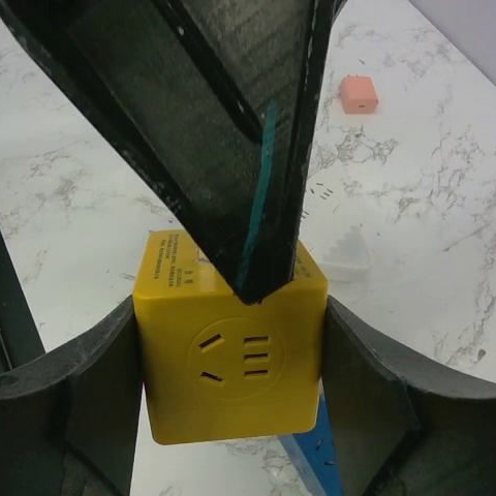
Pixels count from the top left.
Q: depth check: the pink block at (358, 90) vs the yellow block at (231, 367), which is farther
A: pink block
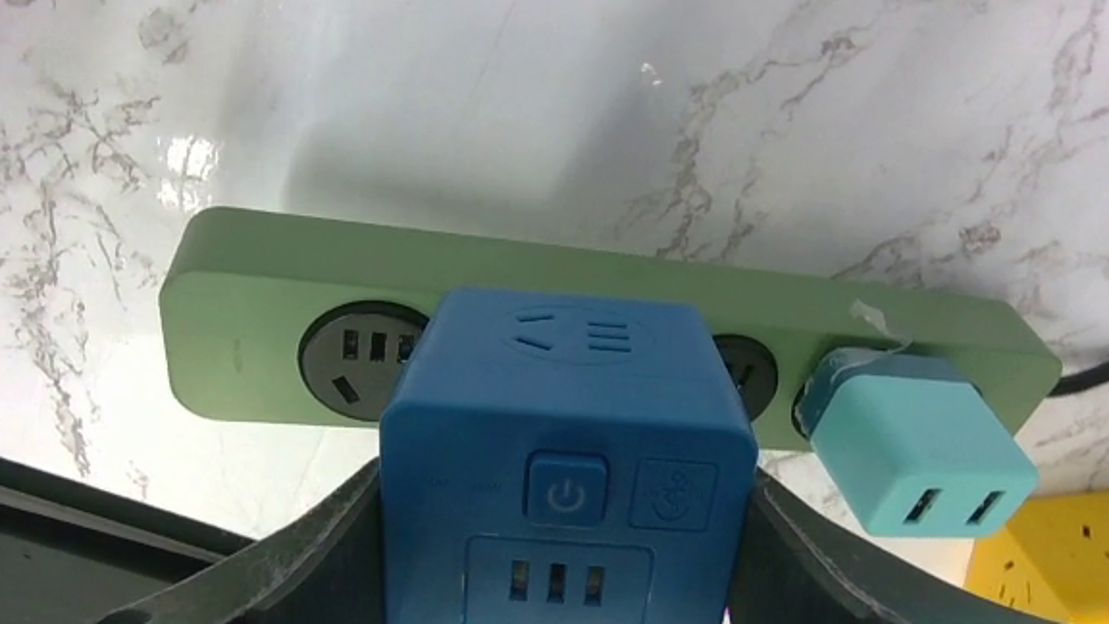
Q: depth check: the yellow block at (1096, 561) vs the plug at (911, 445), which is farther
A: yellow block
